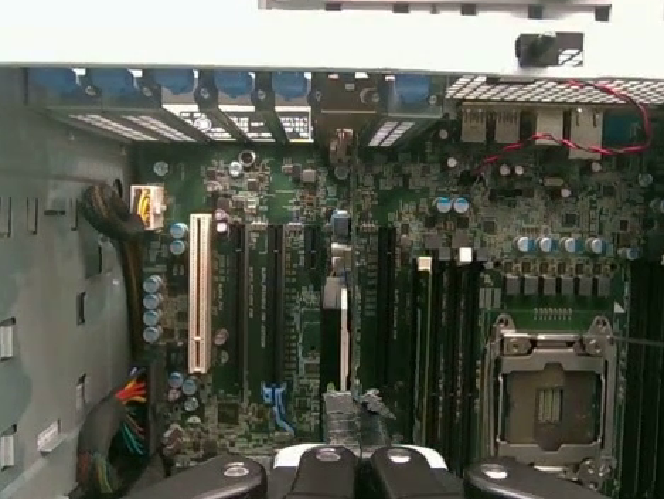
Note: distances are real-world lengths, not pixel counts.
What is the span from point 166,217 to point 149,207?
0.025 meters

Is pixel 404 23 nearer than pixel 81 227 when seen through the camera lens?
Yes

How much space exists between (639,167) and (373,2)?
0.584 ft

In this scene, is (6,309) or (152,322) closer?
(6,309)

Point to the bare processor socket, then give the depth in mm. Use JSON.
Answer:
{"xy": [551, 399], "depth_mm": 318}

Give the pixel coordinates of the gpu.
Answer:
(336, 345)

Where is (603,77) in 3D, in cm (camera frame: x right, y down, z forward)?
(7.9, -5.0, 16.1)

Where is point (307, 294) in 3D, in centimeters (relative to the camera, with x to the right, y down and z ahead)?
(-1.3, 2.5, 31.2)

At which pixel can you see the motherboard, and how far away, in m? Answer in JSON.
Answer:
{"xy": [442, 275], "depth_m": 0.308}

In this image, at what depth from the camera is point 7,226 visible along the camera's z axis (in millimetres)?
191

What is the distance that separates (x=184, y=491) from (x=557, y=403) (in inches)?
10.82

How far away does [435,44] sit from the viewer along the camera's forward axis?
0.518ft

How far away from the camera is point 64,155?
0.229 metres

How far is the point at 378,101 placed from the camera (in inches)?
7.85

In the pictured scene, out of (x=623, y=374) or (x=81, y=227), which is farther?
(x=623, y=374)

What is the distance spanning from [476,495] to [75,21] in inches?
6.12

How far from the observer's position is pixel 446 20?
157 mm

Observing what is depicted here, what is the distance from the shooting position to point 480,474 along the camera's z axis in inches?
4.05

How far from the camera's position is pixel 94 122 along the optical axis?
0.229 meters

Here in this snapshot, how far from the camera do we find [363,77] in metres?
0.194
